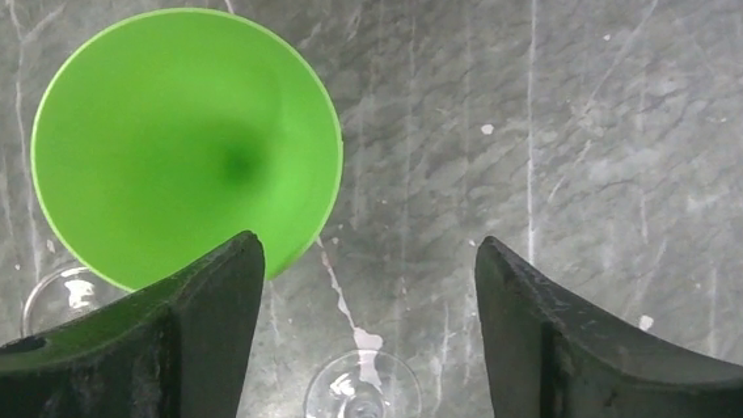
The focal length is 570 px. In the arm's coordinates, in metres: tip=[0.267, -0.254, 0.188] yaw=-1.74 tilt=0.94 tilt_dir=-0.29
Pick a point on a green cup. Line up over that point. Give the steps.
Green cup: at (186, 142)
Spot straight below the gripper: (329, 223)
Gap right in the picture ≈ -0.063 m
Gap up in the picture ≈ 0.035 m
Picture right, in the arm's axes = (cos(yaw), sin(yaw)) = (cos(-1.74), sin(-1.74)) = (-0.168, -0.986)
Picture up, in the arm's axes = (-sin(yaw), cos(yaw)) = (0.986, -0.168)
Move = gap right · picture right + gap up · picture up = -0.063 · (-0.168, -0.986) + 0.035 · (0.986, -0.168) = (0.045, 0.056) m
New position = tip + move = (0.267, -0.254) + (0.045, 0.056) = (0.312, -0.198) m
Length of the move = √(0.045² + 0.056²) = 0.072 m
Lined up before moving (within 0.02 m)? 0.072 ≥ 0.02, so no
